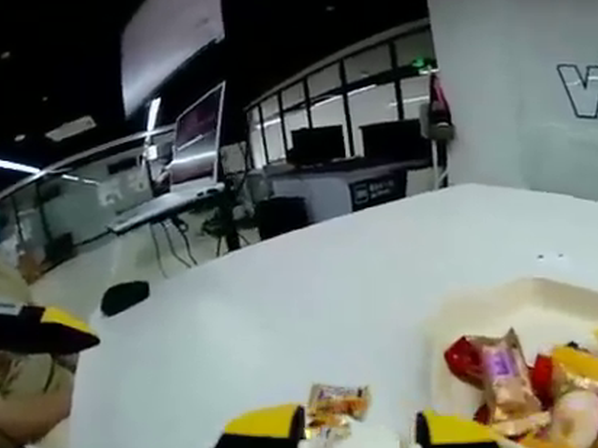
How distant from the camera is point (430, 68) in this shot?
9.560ft

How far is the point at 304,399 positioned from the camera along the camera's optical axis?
7.79 inches

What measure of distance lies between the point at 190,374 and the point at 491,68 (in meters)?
2.668

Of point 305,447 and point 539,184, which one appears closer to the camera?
point 305,447

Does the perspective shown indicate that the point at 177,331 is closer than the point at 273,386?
No

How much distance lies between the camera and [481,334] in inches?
8.32

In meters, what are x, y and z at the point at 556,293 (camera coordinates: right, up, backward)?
(0.241, -0.059, -0.205)

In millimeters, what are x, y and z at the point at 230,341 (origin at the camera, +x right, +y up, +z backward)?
(-76, -119, -296)

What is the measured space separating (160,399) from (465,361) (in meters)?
0.257

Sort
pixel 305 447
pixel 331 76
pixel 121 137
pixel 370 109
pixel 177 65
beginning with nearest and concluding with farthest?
pixel 305 447 → pixel 177 65 → pixel 370 109 → pixel 331 76 → pixel 121 137

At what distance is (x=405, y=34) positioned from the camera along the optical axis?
3018 mm

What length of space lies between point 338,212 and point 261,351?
6.816ft

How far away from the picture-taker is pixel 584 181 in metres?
0.652

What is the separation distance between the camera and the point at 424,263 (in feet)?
1.286

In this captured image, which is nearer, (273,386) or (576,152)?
(273,386)

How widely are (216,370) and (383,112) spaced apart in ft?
12.854

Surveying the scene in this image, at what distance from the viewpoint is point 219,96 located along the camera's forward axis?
65.9 cm

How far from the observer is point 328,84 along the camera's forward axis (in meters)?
4.355

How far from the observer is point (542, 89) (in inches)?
64.83

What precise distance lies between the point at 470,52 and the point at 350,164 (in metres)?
1.469

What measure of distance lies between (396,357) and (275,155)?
5.750 metres

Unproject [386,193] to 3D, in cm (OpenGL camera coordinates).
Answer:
(67.7, 24.8, -230.1)

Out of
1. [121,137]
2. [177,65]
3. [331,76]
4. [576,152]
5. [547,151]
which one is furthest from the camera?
[121,137]
